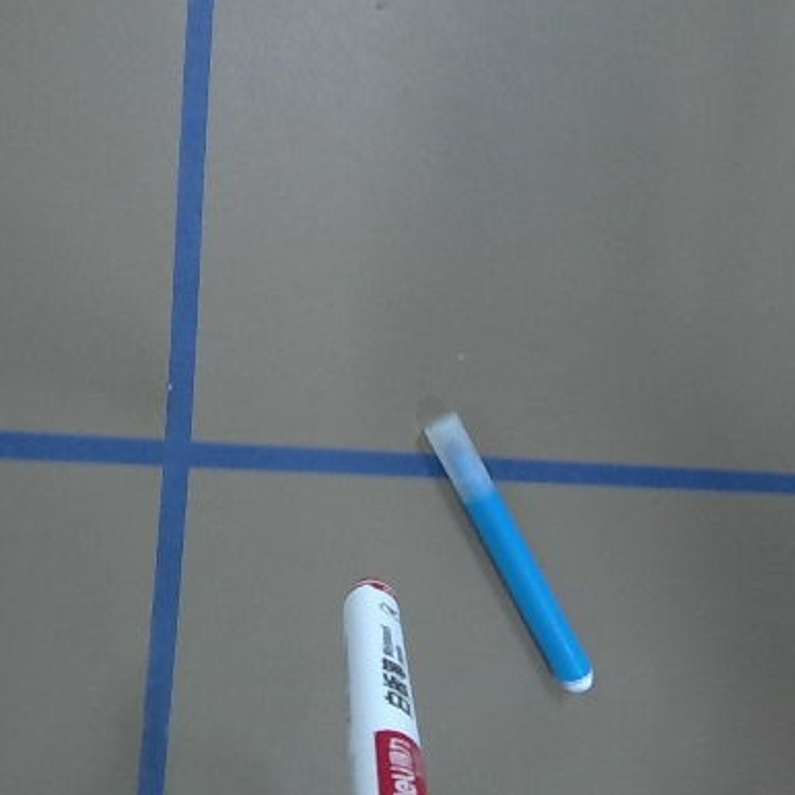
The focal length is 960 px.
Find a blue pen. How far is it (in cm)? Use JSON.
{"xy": [445, 433], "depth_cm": 39.5}
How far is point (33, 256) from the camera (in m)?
0.349
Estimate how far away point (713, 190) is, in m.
0.456
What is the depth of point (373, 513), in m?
0.394
